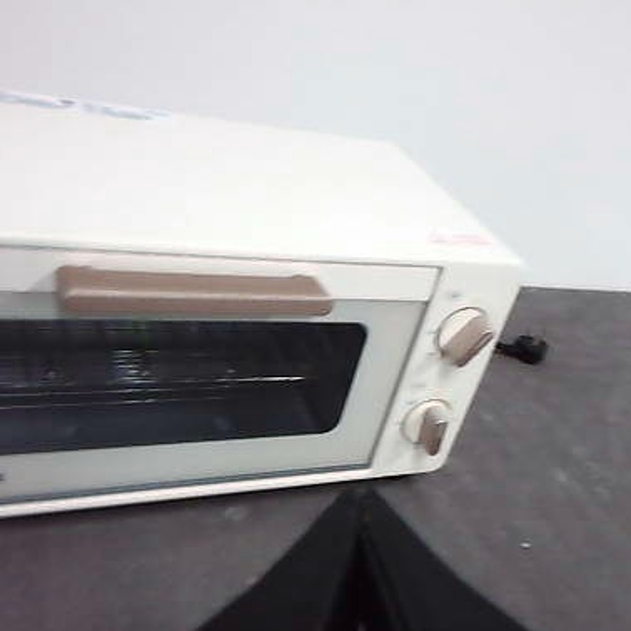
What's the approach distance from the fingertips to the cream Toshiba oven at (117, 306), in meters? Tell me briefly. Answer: About 0.235 m, forward only.
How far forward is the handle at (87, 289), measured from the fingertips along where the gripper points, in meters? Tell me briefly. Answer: I'd say 0.228 m.
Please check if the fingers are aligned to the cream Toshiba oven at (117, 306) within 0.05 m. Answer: nope
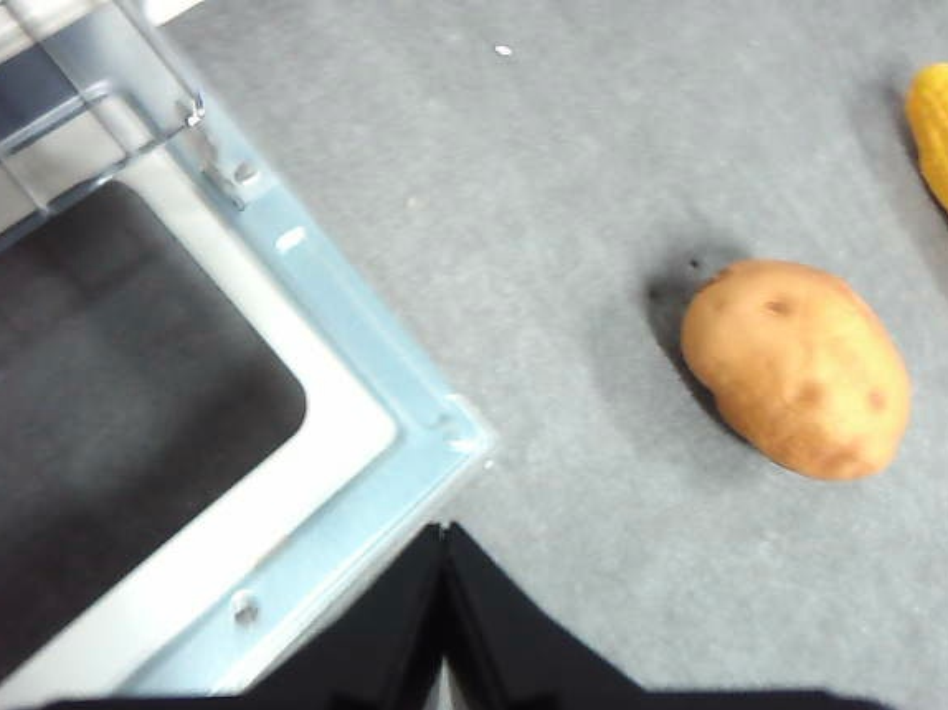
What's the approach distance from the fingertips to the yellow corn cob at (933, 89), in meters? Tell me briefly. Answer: About 0.262 m, forward only.
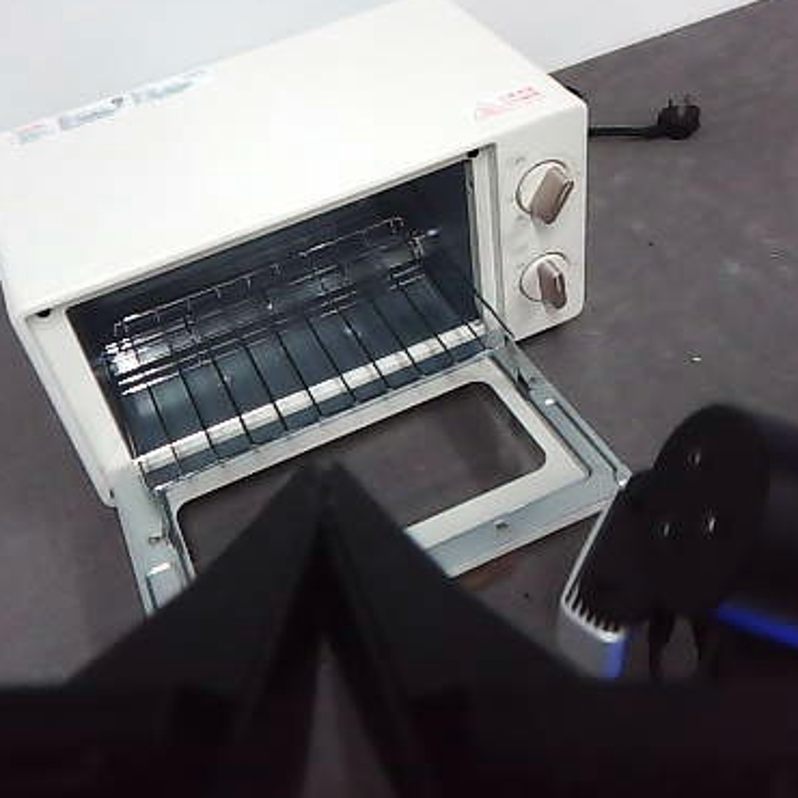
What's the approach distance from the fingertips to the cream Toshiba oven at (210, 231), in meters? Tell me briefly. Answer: About 0.429 m, forward only.
